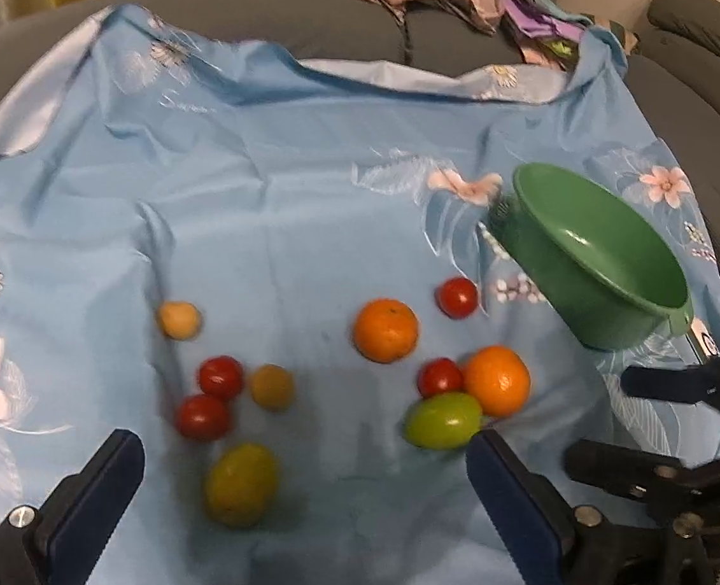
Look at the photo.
Give the depth of the surface at x=470, y=353 relative to the camera.
The depth is 10.7 inches.
Tell me if the surface at x=491, y=190 is farther away than the surface at x=624, y=162. Answer yes or no.
No
In this image, is the surface at x=619, y=507 over 3.9 inches away from the camera? Answer yes or no.
Yes
Need depth of the surface at x=594, y=214 from the camera.
It's roughly 15.3 inches from the lens.
Estimate the camera's range to the surface at x=342, y=577.
That's 5.5 inches.
How far is the surface at x=493, y=16 from me, looking through this camera?
Maybe 22.3 inches.
In the actual world, the surface at x=470, y=353 is how far from the surface at x=624, y=162?
Estimated: 26.7 inches.
